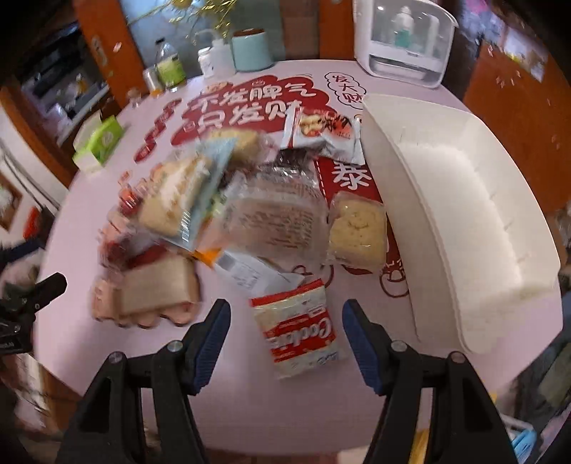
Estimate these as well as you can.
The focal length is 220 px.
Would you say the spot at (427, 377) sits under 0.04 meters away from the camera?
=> No
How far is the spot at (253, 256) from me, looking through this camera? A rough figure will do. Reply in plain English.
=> It's about 0.21 meters away.
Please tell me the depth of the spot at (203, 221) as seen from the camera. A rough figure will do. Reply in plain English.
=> About 0.23 meters.
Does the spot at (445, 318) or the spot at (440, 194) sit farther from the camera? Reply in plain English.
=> The spot at (440, 194) sits farther back.
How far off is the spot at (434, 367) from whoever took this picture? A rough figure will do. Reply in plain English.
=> Somewhere near 0.06 meters.
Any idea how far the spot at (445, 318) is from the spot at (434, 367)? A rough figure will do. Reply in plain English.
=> 0.09 meters or so.
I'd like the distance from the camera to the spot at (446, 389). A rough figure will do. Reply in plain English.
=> It's about 0.05 meters away.
